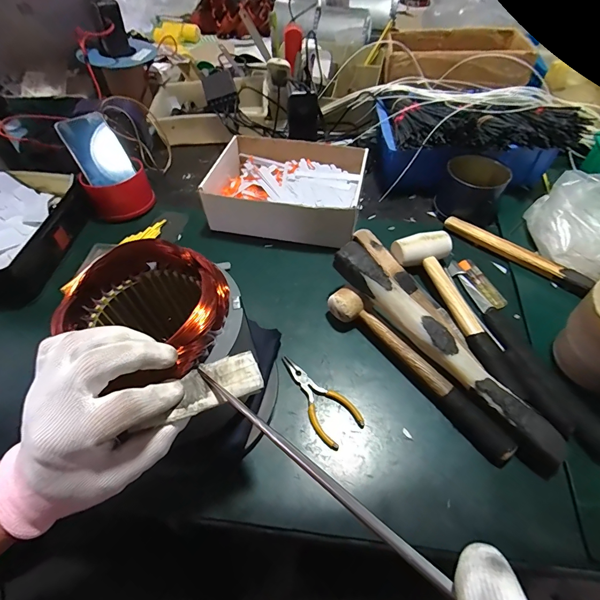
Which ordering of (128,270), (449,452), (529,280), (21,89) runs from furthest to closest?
(21,89) → (529,280) → (449,452) → (128,270)

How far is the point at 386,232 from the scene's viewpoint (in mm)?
591

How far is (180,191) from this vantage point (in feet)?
2.257

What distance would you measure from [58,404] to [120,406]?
0.037 m

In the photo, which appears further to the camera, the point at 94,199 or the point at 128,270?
the point at 94,199

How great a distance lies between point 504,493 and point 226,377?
1.030 feet

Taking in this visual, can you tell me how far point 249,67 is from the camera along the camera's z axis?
0.912m

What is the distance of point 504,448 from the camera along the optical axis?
36.0 centimetres

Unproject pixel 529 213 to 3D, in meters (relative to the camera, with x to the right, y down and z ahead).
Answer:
(0.380, -0.144, 0.578)

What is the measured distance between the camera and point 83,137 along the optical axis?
2.013 feet

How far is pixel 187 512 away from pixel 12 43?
94.9 centimetres

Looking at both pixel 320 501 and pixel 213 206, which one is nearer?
pixel 320 501

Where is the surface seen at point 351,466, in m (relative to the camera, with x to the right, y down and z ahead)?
(0.054, 0.177, 0.371)

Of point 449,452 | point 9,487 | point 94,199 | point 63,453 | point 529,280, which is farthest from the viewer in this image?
point 94,199

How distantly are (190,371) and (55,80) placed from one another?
889 millimetres

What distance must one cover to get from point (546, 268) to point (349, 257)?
30.2cm

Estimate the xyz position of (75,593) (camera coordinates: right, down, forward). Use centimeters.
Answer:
(-28.0, 36.7, 43.4)

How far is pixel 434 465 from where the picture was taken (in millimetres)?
372

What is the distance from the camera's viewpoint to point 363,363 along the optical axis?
1.459 ft

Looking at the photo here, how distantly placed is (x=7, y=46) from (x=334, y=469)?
101.1 centimetres

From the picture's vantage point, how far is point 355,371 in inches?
17.24

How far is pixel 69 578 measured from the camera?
1.454ft

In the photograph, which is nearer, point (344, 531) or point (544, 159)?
point (344, 531)
